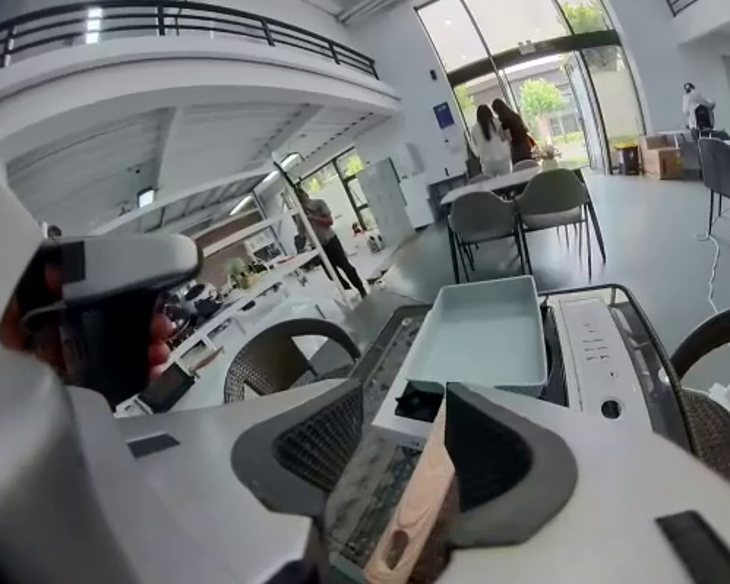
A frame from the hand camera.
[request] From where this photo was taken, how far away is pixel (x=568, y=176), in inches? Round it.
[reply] 33 in
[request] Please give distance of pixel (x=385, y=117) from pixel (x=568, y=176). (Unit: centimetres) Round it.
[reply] 440 cm
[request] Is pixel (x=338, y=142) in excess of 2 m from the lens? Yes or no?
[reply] Yes
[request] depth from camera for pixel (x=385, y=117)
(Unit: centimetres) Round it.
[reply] 392 cm
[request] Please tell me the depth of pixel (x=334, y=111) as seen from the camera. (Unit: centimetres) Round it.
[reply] 329 cm
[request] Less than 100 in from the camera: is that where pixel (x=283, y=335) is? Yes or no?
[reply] Yes
